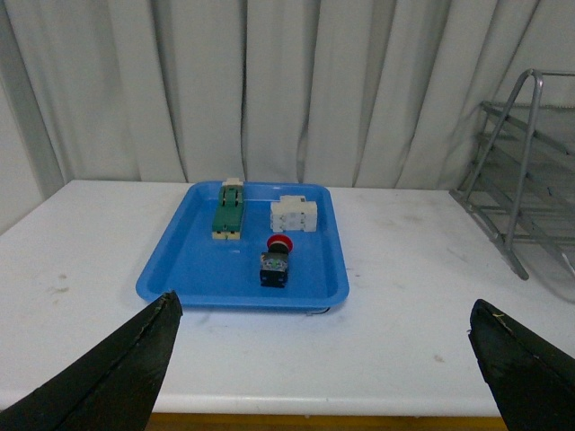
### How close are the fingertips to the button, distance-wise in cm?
Something like 38 centimeters.

